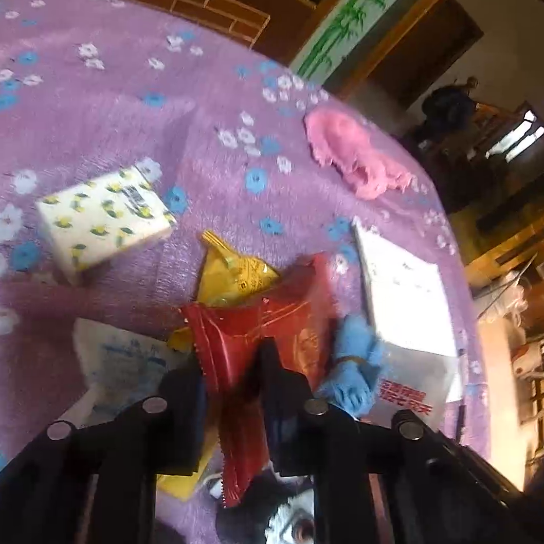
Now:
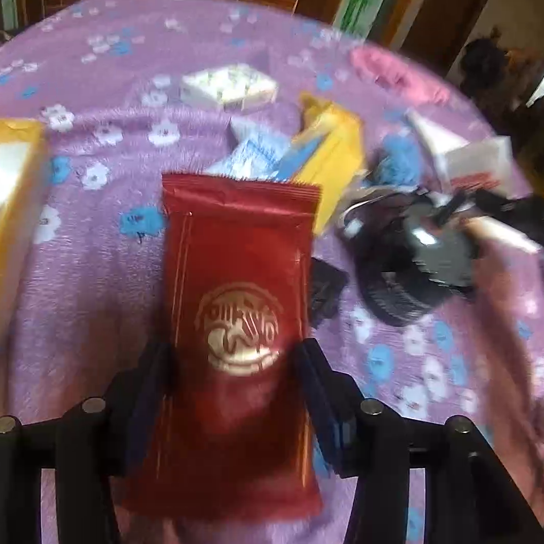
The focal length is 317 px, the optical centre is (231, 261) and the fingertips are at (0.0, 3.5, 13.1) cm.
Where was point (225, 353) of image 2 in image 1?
out of view
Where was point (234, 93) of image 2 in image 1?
[100, 249]
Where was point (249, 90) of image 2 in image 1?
[125, 240]
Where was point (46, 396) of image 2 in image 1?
out of view
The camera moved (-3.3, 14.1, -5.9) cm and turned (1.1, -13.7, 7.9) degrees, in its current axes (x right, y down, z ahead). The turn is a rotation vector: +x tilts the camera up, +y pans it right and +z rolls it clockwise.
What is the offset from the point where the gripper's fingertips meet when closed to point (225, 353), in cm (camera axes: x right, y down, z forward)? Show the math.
In image 1: out of view, so can't triangulate
Depth by eye ~ 11.6 cm
Right of the camera = (x - centre x) * depth / focal length = (225 - 231) * 11.6 / 317 = -0.2 cm
Down from the camera = (y - centre y) * depth / focal length = (353 - 261) * 11.6 / 317 = 3.4 cm
From the fingertips = (right, down, depth) - fingertips = (-0.2, 3.4, 11.6) - (0.0, 3.5, 13.1) = (-0.2, -0.1, -1.5) cm
Would the fingertips close on that exact spot? yes
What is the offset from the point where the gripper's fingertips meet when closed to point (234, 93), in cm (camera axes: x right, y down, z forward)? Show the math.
In image 1: (100, 249)
Lens distortion: too large to triangulate
Depth by eye ~ 23.1 cm
Right of the camera ~ 0.2 cm
Down from the camera ~ -13.6 cm
From the fingertips = (right, down, depth) - fingertips = (0.2, -13.6, 23.1) - (0.0, 3.5, 13.1) = (0.2, -17.1, 10.0) cm
Would the fingertips close on that exact spot? no
